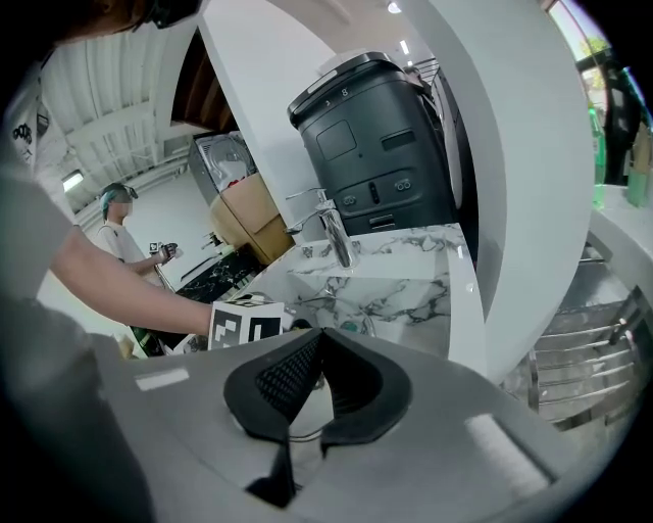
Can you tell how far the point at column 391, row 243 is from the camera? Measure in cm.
29.6

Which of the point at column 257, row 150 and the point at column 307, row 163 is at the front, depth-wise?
point at column 257, row 150

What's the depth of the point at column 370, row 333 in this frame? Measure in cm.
30.5

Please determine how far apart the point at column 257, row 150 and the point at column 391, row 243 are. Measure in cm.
77.5

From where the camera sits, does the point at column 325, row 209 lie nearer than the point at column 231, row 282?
Yes

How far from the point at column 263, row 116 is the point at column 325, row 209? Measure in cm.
81.2

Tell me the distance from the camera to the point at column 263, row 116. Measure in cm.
62.8

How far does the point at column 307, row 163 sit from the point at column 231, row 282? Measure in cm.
80.3

